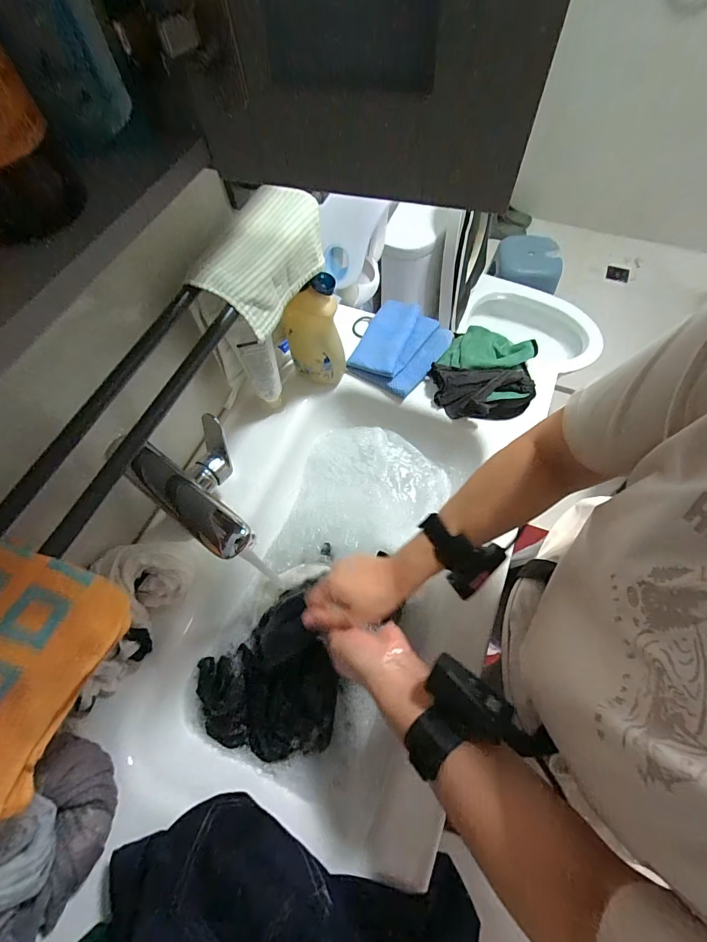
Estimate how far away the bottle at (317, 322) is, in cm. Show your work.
Opposite edges: (317, 273), (332, 386)
Physical size ≈ 16.9 cm
Size in the image = √((332 - 317)² + (386 - 273)²) = 114 px
Focal length ≈ 390 px
Depth = focal length × physical size / size in the image = 390 × 16.9 / 114 = 57.8 cm
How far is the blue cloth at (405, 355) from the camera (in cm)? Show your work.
Opposite edges: (418, 307), (365, 381)
Physical size ≈ 15.5 cm
Size in the image = √((418 - 365)² + (381 - 307)²) = 91 px
Depth = focal length × physical size / size in the image = 390 × 15.5 / 91 = 66.4 cm
